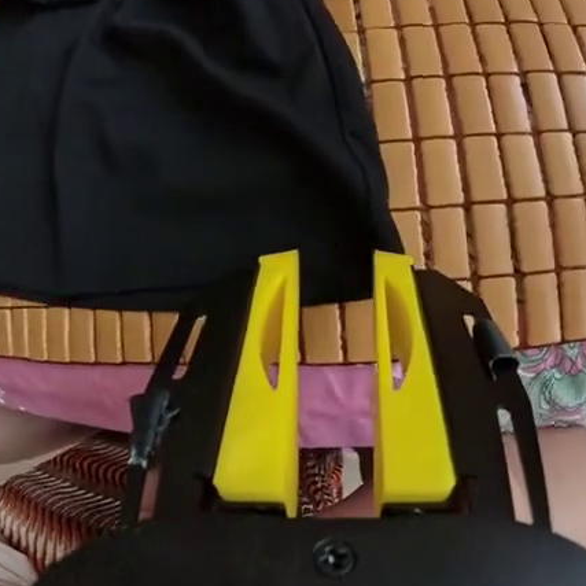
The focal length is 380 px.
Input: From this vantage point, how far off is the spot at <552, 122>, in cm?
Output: Approx. 18.3cm
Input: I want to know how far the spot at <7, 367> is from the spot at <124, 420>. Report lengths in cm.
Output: Approx. 13.0cm
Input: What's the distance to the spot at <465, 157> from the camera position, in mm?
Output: Approx. 197mm
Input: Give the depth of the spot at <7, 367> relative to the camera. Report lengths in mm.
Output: Approx. 291mm
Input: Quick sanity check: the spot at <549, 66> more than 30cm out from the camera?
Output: No
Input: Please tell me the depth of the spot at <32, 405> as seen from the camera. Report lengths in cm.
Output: Approx. 31.3cm
